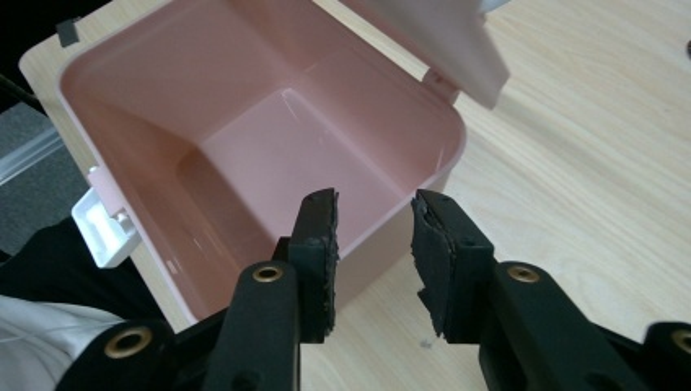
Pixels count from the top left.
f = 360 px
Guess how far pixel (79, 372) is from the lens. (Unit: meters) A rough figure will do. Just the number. 0.05
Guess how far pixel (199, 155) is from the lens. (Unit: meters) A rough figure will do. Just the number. 0.33
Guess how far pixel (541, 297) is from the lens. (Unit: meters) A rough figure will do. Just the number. 0.06
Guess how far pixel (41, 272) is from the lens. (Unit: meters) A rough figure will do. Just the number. 0.36
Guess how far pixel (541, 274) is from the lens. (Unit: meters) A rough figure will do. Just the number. 0.07
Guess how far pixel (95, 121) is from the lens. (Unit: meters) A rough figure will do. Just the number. 0.24
